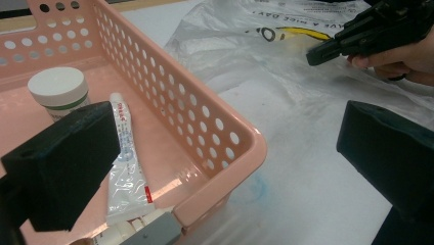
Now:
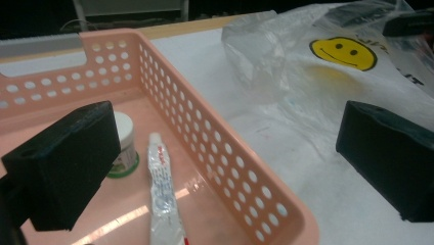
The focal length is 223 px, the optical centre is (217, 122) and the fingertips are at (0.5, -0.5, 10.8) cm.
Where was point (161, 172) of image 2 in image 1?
[120, 128]
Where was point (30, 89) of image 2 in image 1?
out of view
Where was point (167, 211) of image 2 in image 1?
[126, 162]
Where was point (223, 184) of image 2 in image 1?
[185, 132]
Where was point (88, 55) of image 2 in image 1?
[37, 18]
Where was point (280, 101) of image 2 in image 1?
[251, 62]
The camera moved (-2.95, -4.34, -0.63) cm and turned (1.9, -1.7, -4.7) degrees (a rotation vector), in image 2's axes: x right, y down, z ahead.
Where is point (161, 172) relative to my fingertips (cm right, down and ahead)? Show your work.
Match in image 1: (120, 128)
Lens distortion: small
With the camera's turn undone = (120, 128) rotated by (-1.9, 1.7, 4.7) degrees = (127, 128)
Shift in y = 128 - 172 = -44 px
Pixels from centre = 128 - 122 = 6 px
Depth = (focal length · move down - pixels from centre · move ahead) / shift = (223 · (-4.34) - 6 · (-0.63)) / (-44) = (-967.82 - (-3.78)) / (-44) = -964.04 / (-44) = 21.9 cm
Right of the camera = (x - centre x) · depth / focal length = (161 - 217) · 21.9 / 223 = -5.5 cm
Down from the camera = (y - centre y) · depth / focal length = (172 - 122) · 21.9 / 223 = 4.9 cm
From the fingertips = (right, down, depth) - fingertips = (-5.5, 4.9, 21.9) - (0.5, -0.5, 10.8) = (-6.0, 5.4, 11.1) cm
If I closed now, would that point be between the fingertips? no
